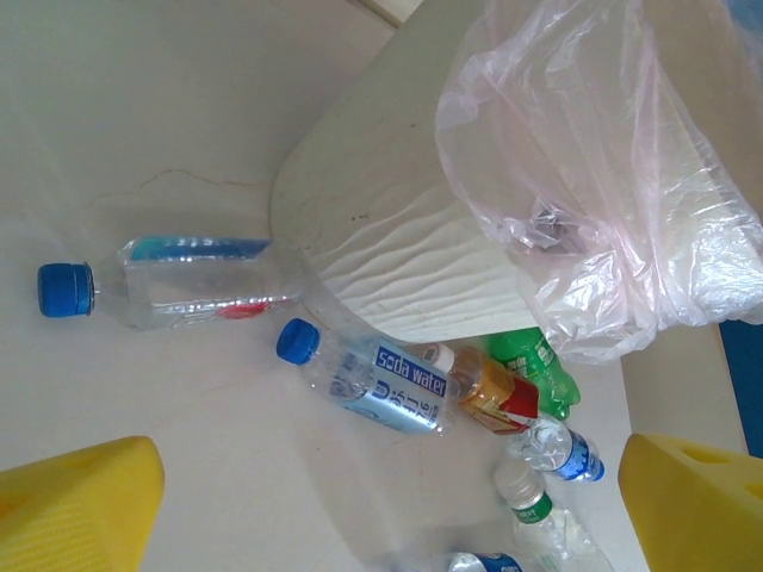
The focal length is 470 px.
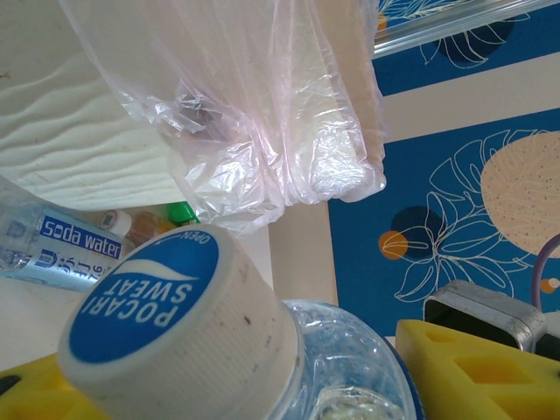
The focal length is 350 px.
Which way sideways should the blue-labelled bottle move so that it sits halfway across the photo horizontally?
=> right
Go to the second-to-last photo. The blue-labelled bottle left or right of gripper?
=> left
